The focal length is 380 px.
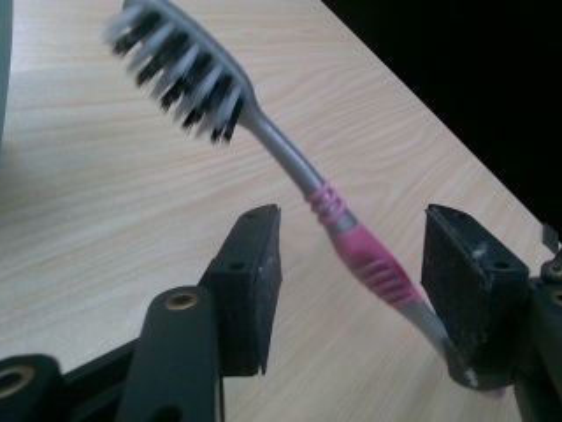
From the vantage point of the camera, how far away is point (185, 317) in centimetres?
6.7

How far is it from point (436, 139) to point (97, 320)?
0.375m

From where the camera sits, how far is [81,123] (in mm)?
208

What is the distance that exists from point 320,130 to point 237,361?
10.00 inches

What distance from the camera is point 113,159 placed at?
8.06 inches

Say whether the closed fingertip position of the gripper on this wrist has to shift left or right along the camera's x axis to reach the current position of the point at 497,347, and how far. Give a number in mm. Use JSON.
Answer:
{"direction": "right", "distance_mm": 23}

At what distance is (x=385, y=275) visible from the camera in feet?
0.348

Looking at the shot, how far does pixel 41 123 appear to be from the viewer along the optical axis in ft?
0.649

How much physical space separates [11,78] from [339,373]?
0.224 metres

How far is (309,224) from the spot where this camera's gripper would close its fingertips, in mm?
130

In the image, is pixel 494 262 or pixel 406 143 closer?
pixel 494 262

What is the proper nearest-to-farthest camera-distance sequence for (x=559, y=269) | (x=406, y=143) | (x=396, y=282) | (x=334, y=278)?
(x=396, y=282)
(x=559, y=269)
(x=334, y=278)
(x=406, y=143)

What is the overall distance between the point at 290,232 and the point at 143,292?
91 mm

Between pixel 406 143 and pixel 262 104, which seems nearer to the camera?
pixel 262 104

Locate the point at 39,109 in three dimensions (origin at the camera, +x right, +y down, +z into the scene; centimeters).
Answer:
(-12.1, -5.1, 20.2)

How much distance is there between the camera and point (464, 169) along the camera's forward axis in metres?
0.401

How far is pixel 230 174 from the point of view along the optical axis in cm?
23.6

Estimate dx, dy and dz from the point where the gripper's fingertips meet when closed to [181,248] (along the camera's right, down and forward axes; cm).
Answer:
(-6.8, 1.1, 7.9)

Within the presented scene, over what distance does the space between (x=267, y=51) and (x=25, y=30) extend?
0.603ft

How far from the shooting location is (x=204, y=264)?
19.2 cm

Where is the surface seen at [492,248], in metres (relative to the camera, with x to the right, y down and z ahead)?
(0.042, 0.007, 0.072)

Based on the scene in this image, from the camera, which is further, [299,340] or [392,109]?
[392,109]

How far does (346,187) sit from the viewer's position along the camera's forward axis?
282 millimetres

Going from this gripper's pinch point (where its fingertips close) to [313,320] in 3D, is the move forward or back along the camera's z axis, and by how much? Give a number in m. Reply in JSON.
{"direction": "forward", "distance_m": 0.088}

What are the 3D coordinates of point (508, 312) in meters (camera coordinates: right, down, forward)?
(0.043, 0.019, 0.068)

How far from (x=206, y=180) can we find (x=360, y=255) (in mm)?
142

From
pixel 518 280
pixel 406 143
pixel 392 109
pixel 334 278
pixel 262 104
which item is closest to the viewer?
pixel 518 280
